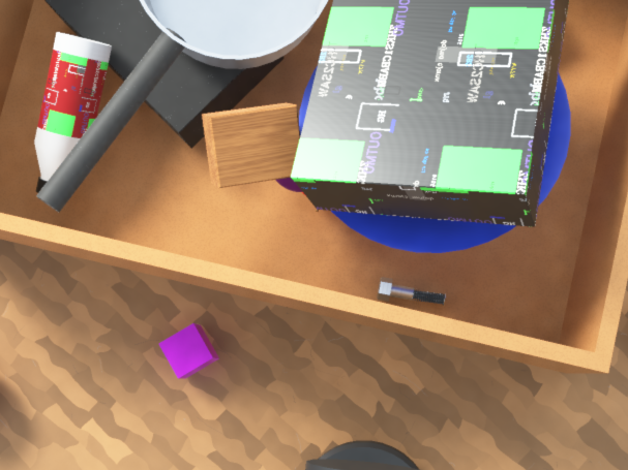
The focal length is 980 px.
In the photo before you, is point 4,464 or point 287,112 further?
point 4,464

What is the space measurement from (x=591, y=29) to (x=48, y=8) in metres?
0.535

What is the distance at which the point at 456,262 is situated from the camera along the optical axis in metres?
0.925

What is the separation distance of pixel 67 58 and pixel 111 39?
0.058 m

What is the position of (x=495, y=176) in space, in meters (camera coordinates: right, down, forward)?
(0.128, -0.042, 0.692)

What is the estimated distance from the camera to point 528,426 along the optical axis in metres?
0.902

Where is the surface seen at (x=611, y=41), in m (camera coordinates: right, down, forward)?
(0.288, -0.187, 0.944)

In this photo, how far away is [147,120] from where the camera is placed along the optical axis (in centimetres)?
96.4

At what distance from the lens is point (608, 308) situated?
0.745 m

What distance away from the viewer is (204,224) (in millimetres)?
946

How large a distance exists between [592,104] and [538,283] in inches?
7.11

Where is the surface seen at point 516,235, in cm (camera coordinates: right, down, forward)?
(19.1, 0.0, 92.5)

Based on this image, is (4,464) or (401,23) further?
(4,464)

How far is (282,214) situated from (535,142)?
30.8 centimetres

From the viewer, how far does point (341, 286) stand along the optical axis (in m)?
0.929

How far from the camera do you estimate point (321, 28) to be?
3.168 feet

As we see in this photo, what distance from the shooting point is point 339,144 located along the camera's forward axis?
0.742 meters

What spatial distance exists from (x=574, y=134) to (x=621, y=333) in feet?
0.631

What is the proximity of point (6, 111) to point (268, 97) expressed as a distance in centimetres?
25.8

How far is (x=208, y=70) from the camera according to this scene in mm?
902
